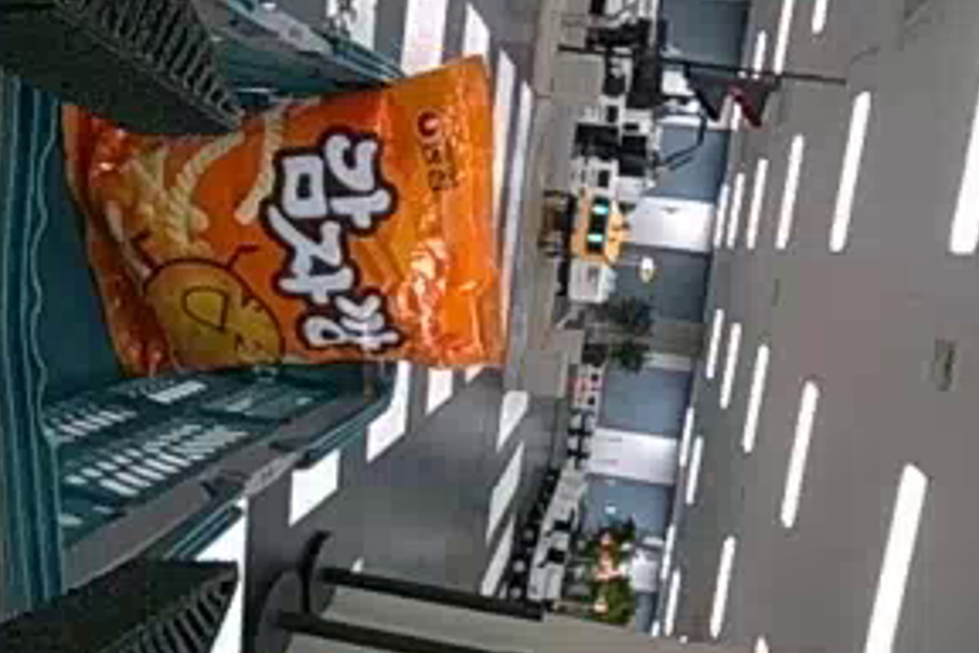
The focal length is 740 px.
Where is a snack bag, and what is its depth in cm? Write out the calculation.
Location: (294, 246)
Edges: (91, 254), (489, 210)
Span in pixels = √((489 - 91)² + (254 - 210)²) = 400 px
Actual span ≈ 21.8 cm
Distance from the camera = focal length × actual span / span in pixels = 740 × 21.8 / 400 = 40.3 cm
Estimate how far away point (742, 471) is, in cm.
844.3
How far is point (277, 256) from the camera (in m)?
0.380
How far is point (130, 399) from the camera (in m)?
0.414
